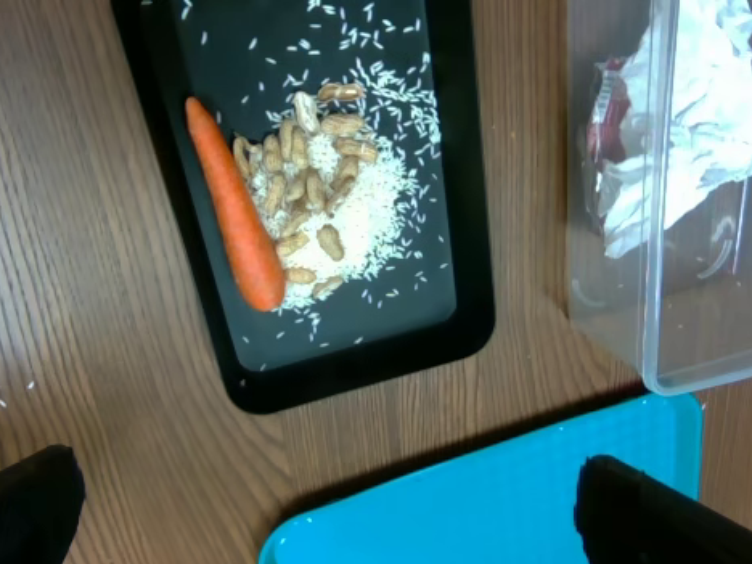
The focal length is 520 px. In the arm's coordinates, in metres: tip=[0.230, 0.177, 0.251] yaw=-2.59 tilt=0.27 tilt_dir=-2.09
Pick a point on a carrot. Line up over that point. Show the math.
Carrot: at (256, 265)
Going straight down, the gripper lands at: (236, 223)
Gap right in the picture: about 0.012 m
Gap up in the picture: about -0.027 m
Picture right, in the arm's axes = (cos(yaw), sin(yaw)) = (cos(-2.59), sin(-2.59)) = (-0.852, -0.524)
Picture up, in the arm's axes = (-sin(yaw), cos(yaw)) = (0.524, -0.852)
Move = gap right * picture right + gap up * picture up = 0.012 * (-0.852, -0.524) + (-0.027) * (0.524, -0.852) = (-0.024, 0.017) m
Goal = tip + move = (0.230, 0.177) + (-0.024, 0.017) = (0.206, 0.194) m
Distance to move = sqrt((-0.024)^2 + 0.017^2) = 0.029 m
Lined up before the move (within 0.02 m)? 0.029 >= 0.02, so no
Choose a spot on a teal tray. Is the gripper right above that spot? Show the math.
Teal tray: at (470, 519)
Going straight down, the gripper lands at: (236, 223)
Gap right in the picture: about 0.196 m
Gap up in the picture: about -0.279 m
Picture right, in the arm's axes = (cos(yaw), sin(yaw)) = (cos(-2.59), sin(-2.59)) = (-0.852, -0.524)
Picture up, in the arm's axes = (-sin(yaw), cos(yaw)) = (0.524, -0.852)
Move = gap right * picture right + gap up * picture up = 0.196 * (-0.852, -0.524) + (-0.279) * (0.524, -0.852) = (-0.313, 0.135) m
Goal = tip + move = (0.230, 0.177) + (-0.313, 0.135) = (-0.083, 0.312) m
Distance to move = sqrt((-0.313)^2 + 0.135^2) = 0.341 m
Lined up (within 0.02 m)? 0.341 >= 0.02, so no
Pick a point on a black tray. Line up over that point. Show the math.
Black tray: at (288, 367)
Going straight down, the gripper lands at: (236, 223)
Gap right in the picture: about 0.035 m
Gap up in the picture: about -0.112 m
Picture right, in the arm's axes = (cos(yaw), sin(yaw)) = (cos(-2.59), sin(-2.59)) = (-0.852, -0.524)
Picture up, in the arm's axes = (-sin(yaw), cos(yaw)) = (0.524, -0.852)
Move = gap right * picture right + gap up * picture up = 0.035 * (-0.852, -0.524) + (-0.112) * (0.524, -0.852) = (-0.089, 0.077) m
Goal = tip + move = (0.230, 0.177) + (-0.089, 0.077) = (0.141, 0.254) m
Distance to move = sqrt((-0.089)^2 + 0.077^2) = 0.118 m
Lined up before the move (within 0.02 m)? 0.118 >= 0.02, so no
